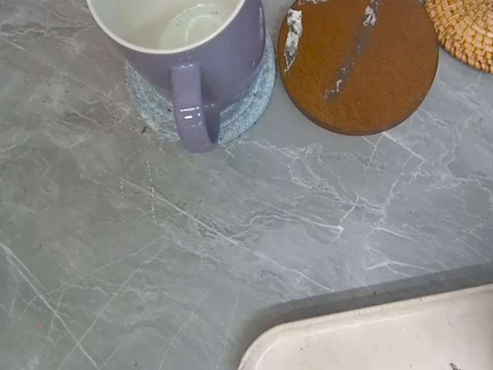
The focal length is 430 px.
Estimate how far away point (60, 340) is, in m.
0.27
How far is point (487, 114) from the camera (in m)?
0.29
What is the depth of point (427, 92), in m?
0.29
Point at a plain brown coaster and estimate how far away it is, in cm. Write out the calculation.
Location: (356, 39)
Edges: (277, 54), (438, 54)
Apparent span = 438 − 277 = 161 px
Actual span ≈ 10.8 cm
Depth = focal length × actual span ÷ apparent span = 430 × 10.8 ÷ 161 = 28.8 cm
